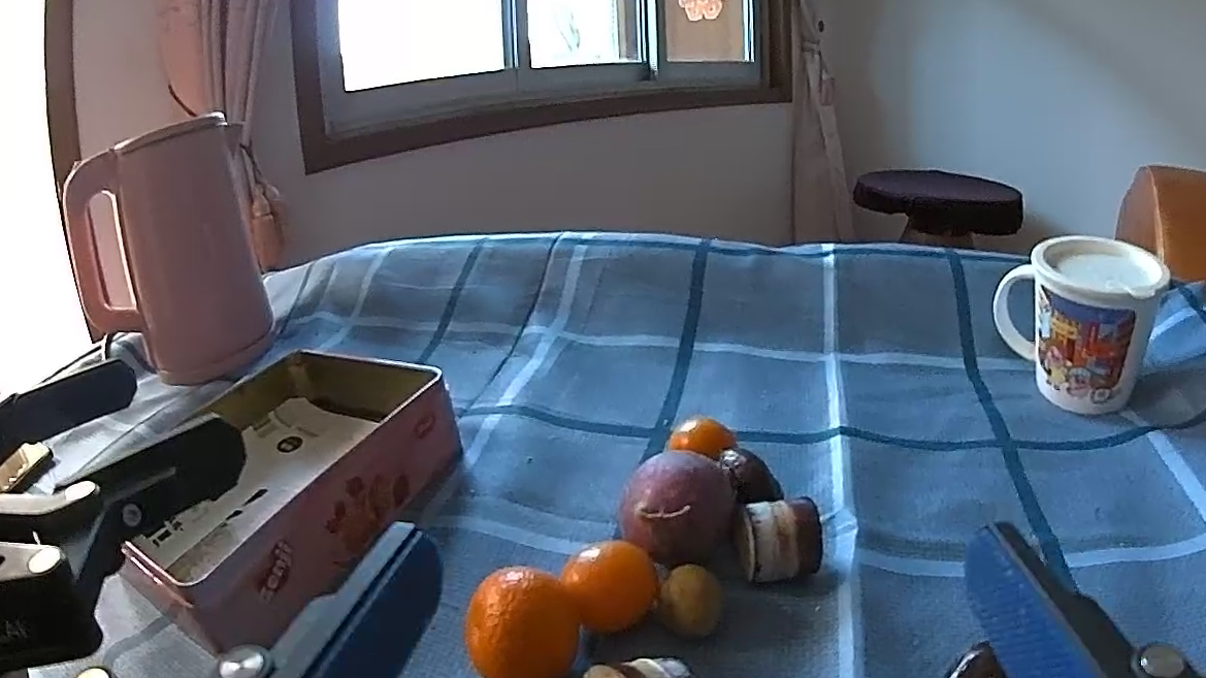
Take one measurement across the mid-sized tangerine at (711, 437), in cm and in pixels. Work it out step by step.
Real size ≈ 3.3 cm
Edge pixels: (672, 429), (735, 443)
Size in the image = √((735 − 672)² + (443 − 429)²) = 65 px
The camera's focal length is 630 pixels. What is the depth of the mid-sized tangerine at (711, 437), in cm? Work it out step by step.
Distance from the camera = focal length × real size / size in the image = 630 × 3.3 / 65 = 32.0 cm
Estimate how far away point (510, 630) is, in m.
0.188
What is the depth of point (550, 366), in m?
0.433
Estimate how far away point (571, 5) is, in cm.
163.9
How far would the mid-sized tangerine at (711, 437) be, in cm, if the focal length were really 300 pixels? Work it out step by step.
Distance from the camera = focal length × real size / size in the image = 300 × 3.3 / 65 = 15.2 cm
